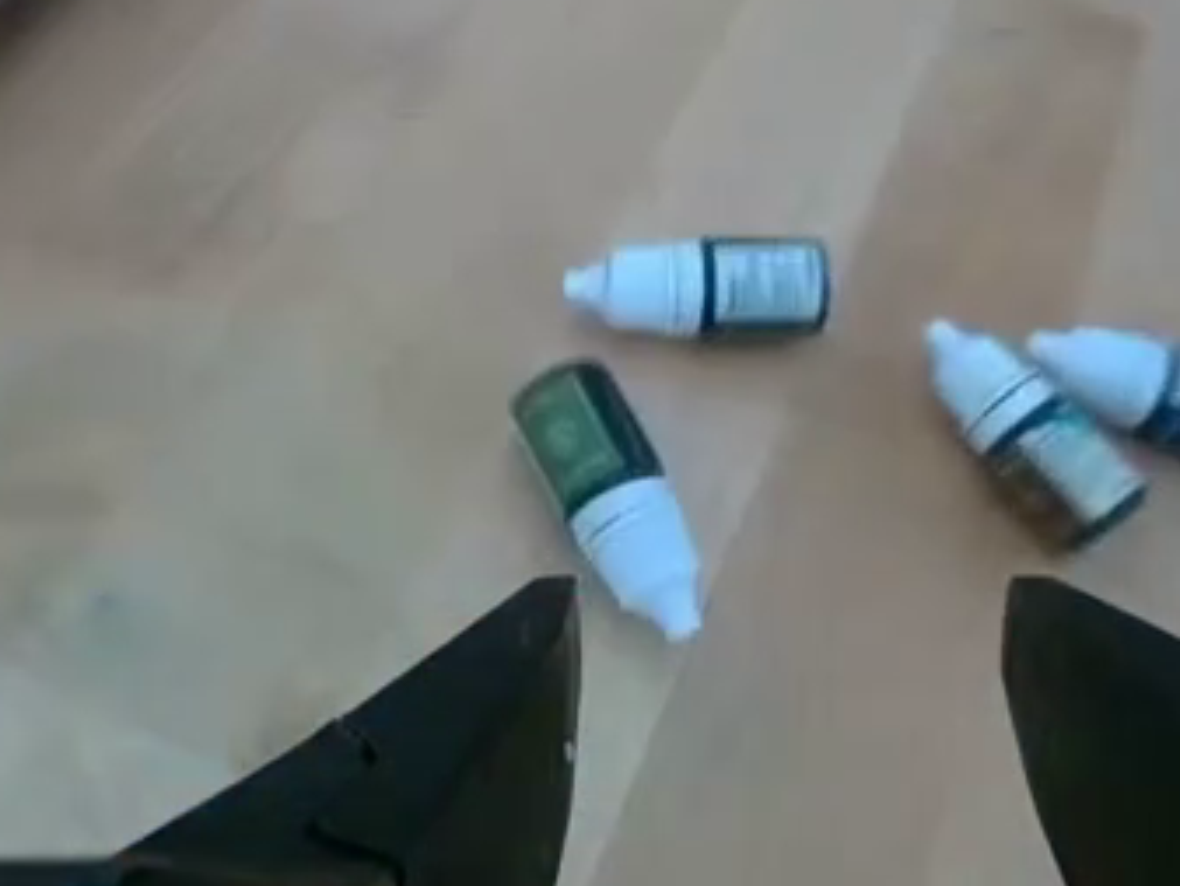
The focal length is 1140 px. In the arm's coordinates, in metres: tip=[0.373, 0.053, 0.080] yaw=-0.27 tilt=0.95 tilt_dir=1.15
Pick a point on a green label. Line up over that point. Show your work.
Green label: at (561, 428)
Spot straight below the gripper: (650, 818)
Error right in the image: about -0.018 m
Error up in the image: about 0.057 m
Image right, in the arm's axes = (cos(yaw), sin(yaw)) = (cos(-0.27), sin(-0.27)) = (0.964, -0.267)
Image up, in the arm's axes = (-sin(yaw), cos(yaw)) = (0.267, 0.964)
Move = error right * image right + error up * image up = -0.018 * (0.964, -0.267) + 0.057 * (0.267, 0.964) = (-0.002, 0.060) m
Target = tip + move = (0.373, 0.053) + (-0.002, 0.060) = (0.371, 0.113) m
Length of the move = sqrt((-0.002)^2 + 0.060^2) = 0.060 m
Lined up to begin with (within 0.02 m)? 0.060 >= 0.02, so no
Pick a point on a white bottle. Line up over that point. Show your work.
White bottle: at (1160, 390)
Spot straight below the gripper: (650, 818)
Error right in the image: about 0.093 m
Error up in the image: about 0.077 m
Image right, in the arm's axes = (cos(yaw), sin(yaw)) = (cos(-0.27), sin(-0.27)) = (0.964, -0.267)
Image up, in the arm's axes = (-sin(yaw), cos(yaw)) = (0.267, 0.964)
Move = error right * image right + error up * image up = 0.093 * (0.964, -0.267) + 0.077 * (0.267, 0.964) = (0.110, 0.049) m
Target = tip + move = (0.373, 0.053) + (0.110, 0.049) = (0.483, 0.102) m
Length of the move = sqrt(0.110^2 + 0.049^2) = 0.120 m
Lined up to begin with (within 0.02 m)? 0.120 >= 0.02, so no
